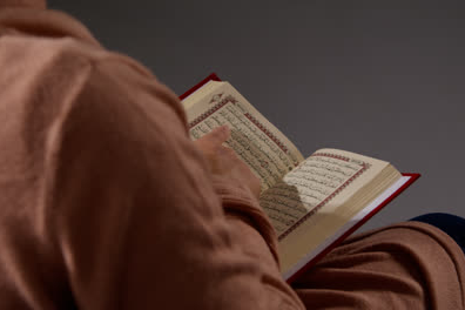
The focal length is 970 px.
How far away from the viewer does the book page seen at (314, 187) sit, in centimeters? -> 111.1cm or so.
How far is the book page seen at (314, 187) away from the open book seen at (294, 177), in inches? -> 1.5in
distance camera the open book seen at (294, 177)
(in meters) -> Roughly 1.143m.
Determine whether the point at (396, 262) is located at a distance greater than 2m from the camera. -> no
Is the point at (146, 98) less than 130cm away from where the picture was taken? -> yes
